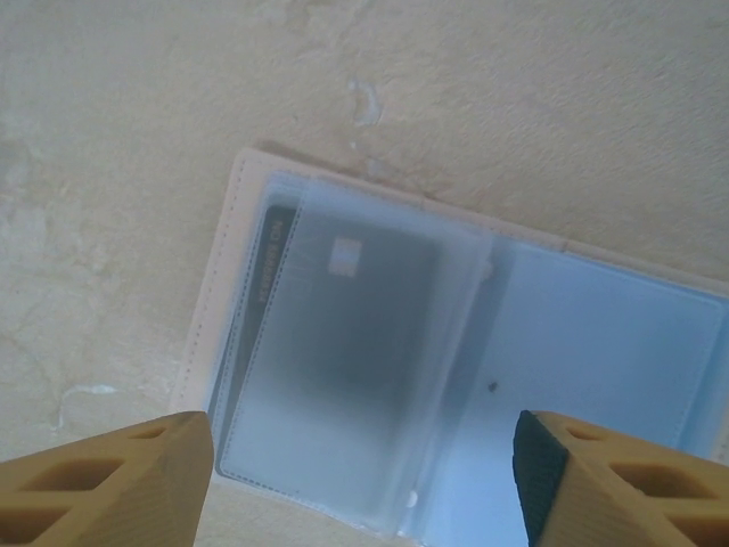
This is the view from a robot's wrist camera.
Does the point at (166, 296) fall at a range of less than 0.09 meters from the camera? no
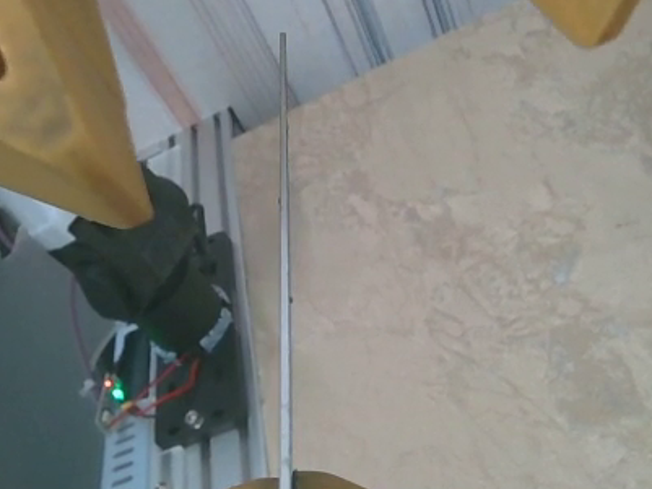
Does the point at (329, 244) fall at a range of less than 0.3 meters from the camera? no
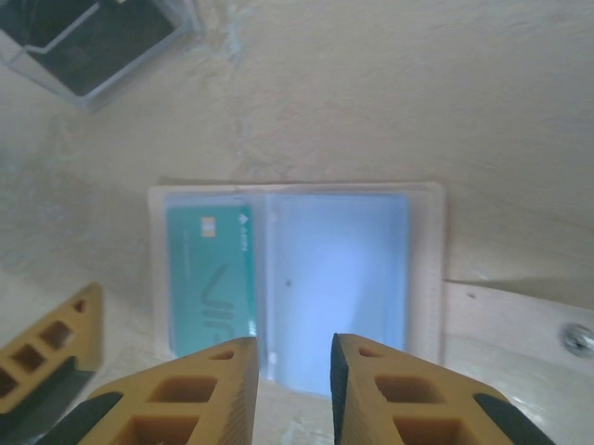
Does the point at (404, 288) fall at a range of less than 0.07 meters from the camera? no
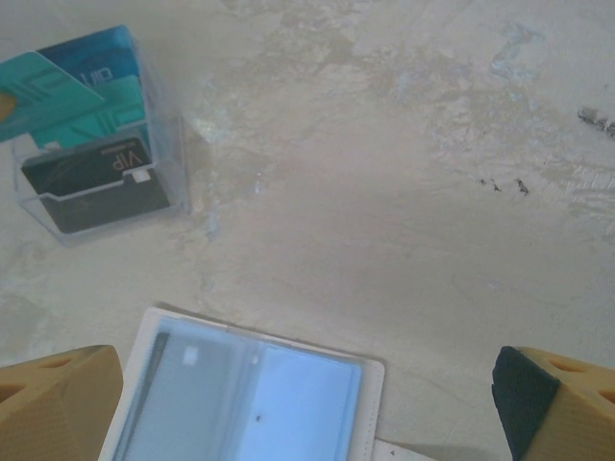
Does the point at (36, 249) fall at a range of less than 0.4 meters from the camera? yes
